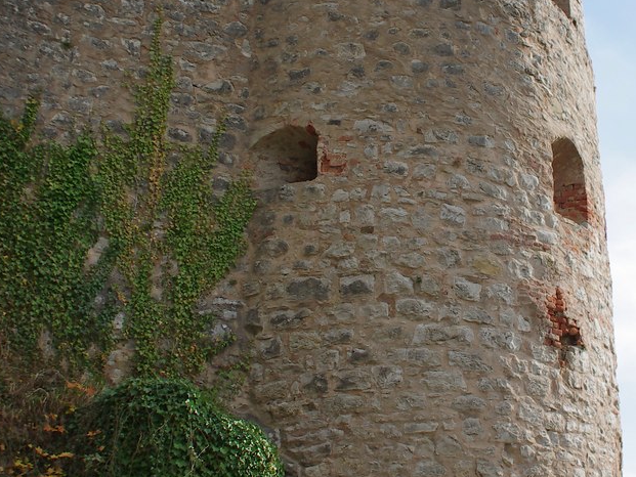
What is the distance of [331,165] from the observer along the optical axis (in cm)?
1046

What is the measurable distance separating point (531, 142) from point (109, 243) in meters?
3.72

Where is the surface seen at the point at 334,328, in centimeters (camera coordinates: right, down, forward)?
(14, 70, 987)

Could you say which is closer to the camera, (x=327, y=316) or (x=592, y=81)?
(x=327, y=316)

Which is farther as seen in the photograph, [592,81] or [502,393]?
[592,81]

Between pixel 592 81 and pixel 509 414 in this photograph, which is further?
pixel 592 81

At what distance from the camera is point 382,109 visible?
34.7 feet

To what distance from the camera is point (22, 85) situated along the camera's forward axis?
34.0 ft

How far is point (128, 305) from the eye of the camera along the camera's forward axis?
32.6 ft

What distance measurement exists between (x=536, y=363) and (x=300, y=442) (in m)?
1.98

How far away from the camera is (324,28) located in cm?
1102

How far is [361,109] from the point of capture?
10.6 metres

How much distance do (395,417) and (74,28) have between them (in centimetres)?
435

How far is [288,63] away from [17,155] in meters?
2.48

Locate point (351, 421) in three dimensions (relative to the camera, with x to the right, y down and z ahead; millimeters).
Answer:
(266, 1385, 9529)

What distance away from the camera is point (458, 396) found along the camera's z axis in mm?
9546

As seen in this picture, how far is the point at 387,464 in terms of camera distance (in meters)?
9.34

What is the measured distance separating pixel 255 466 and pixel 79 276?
7.25ft

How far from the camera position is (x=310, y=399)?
9705 millimetres

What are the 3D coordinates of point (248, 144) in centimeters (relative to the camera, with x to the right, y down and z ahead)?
(-60, -82, 1086)

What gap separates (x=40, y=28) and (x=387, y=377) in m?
4.19
